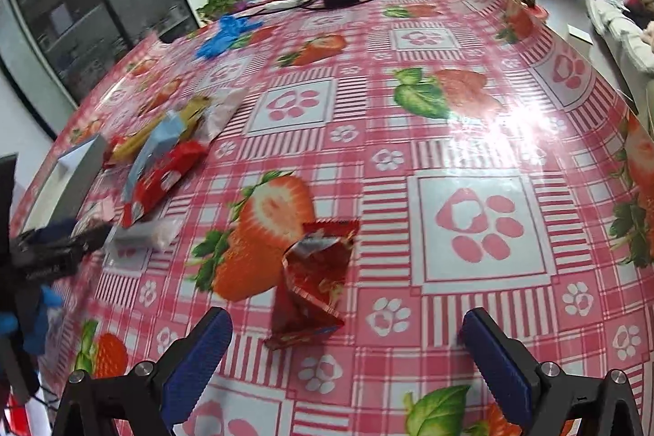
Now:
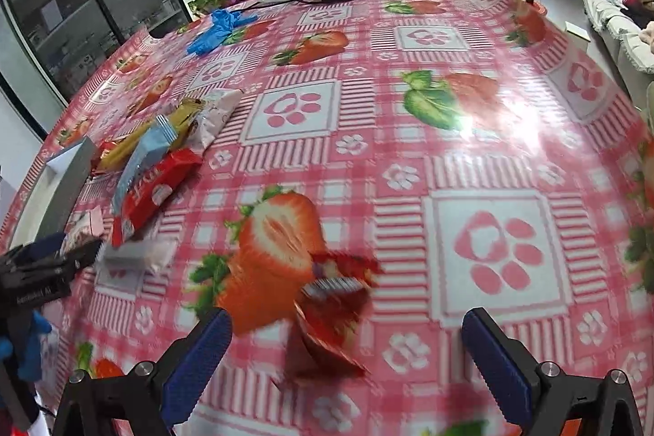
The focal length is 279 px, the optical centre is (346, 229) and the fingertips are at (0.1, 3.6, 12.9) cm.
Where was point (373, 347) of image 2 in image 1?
[358, 311]
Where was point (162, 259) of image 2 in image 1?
[168, 236]
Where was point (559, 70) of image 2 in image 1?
[545, 63]
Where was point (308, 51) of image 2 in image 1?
[309, 53]
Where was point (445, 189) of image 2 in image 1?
[429, 169]
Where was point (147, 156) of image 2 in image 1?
[158, 146]
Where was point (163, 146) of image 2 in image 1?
[173, 137]
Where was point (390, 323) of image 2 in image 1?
[374, 288]
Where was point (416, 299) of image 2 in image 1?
[399, 267]
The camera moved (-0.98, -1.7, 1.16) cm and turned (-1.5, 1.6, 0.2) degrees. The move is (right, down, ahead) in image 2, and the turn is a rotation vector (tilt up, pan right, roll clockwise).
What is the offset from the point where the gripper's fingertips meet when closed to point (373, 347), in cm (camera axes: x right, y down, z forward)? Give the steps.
Same point in image 1: (358, 311)
Lens distortion: too large to triangulate
Depth ≈ 11.1 cm
Right of the camera ≈ 1.2 cm
Down from the camera ≈ 5.0 cm
From the fingertips = (right, down, depth) − fingertips = (1.2, 5.0, 11.1) − (0.1, 3.6, 12.9) = (1.1, 1.4, -1.8) cm
Between the fingers? yes
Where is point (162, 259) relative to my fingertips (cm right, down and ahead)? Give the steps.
Same point in image 1: (168, 236)
Lens distortion: too large to triangulate
Depth ≈ 13.7 cm
Right of the camera ≈ -10.8 cm
Down from the camera ≈ 1.8 cm
From the fingertips = (right, down, depth) − fingertips = (-10.8, 1.8, 13.7) − (0.1, 3.6, 12.9) = (-10.9, -1.8, 0.8) cm
Between the fingers? no
